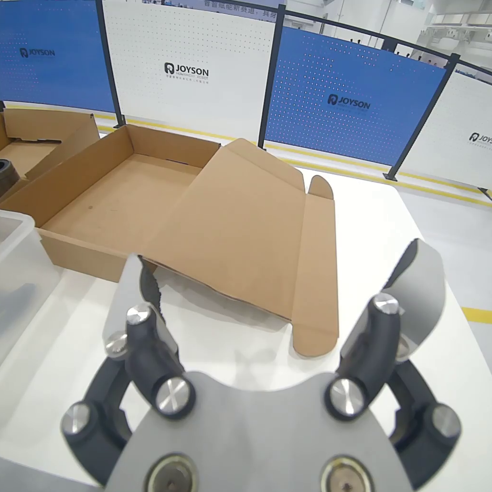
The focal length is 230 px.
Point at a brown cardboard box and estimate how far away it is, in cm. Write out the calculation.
Location: (229, 218)
Endpoints: (55, 167), (336, 270)
Size in pixels = sqrt((336 - 55)^2 + (270 - 167)^2) = 299 px
Actual size: about 48.4 cm
Distance from the camera = focal length * actual size / size in pixels = 230 * 48.4 / 299 = 37.2 cm
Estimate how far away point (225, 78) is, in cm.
201.1
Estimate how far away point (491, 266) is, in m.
1.684
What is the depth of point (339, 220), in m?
0.467
